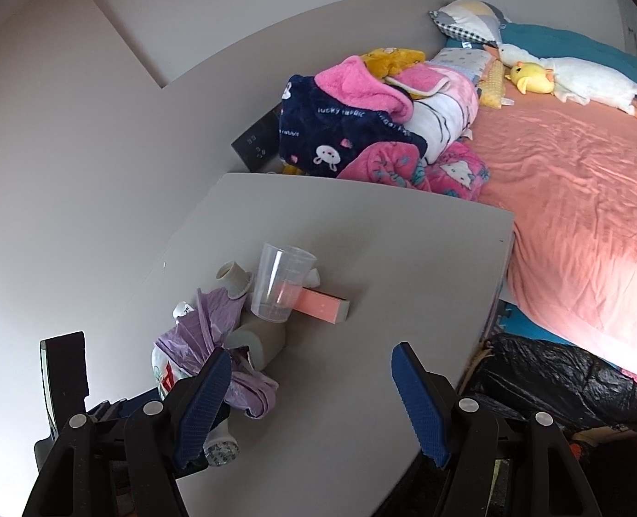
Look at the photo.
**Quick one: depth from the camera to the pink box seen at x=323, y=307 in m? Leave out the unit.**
0.22

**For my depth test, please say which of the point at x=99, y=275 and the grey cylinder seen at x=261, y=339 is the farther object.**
point at x=99, y=275

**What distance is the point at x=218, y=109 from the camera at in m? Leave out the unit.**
0.47

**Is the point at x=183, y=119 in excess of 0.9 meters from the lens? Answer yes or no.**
No

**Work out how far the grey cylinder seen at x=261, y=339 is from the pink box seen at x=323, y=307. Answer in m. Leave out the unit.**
0.06

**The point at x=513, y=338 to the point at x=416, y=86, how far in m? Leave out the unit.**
0.59

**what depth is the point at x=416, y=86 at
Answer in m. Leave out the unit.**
0.55

